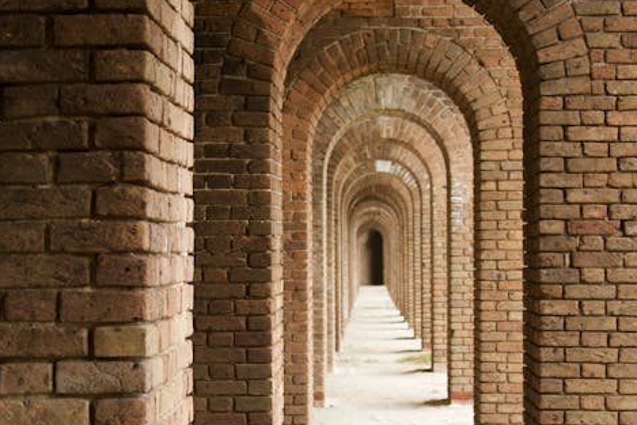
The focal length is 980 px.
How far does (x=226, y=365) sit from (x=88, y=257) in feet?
11.3

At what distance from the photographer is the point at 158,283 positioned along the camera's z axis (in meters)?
2.85

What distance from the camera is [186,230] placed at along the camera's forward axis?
3.32 m

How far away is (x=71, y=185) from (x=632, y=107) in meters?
4.21

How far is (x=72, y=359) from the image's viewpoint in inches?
107

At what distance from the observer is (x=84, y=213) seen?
8.95ft

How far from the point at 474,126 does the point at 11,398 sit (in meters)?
7.51

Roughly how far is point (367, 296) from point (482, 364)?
3559 centimetres

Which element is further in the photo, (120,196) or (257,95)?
(257,95)

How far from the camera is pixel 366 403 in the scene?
1316cm

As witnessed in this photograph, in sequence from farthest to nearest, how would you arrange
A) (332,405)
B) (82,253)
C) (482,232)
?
(332,405) → (482,232) → (82,253)

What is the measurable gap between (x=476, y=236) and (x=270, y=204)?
3945mm

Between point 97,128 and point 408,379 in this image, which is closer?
point 97,128

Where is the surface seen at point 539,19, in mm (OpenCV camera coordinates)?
(1358, -1181, 6068)

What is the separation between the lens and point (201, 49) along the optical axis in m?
6.14

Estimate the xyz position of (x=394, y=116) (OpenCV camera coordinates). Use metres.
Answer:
(1.08, -1.37, 14.03)

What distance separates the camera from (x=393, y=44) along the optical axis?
952cm

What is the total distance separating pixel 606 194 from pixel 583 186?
0.15m

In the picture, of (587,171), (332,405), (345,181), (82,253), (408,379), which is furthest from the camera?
(345,181)

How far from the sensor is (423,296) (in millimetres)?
19146

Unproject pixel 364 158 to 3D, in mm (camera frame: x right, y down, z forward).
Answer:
(918, -1078, 19595)

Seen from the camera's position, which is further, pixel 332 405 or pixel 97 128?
pixel 332 405

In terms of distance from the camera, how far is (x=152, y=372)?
9.11 feet
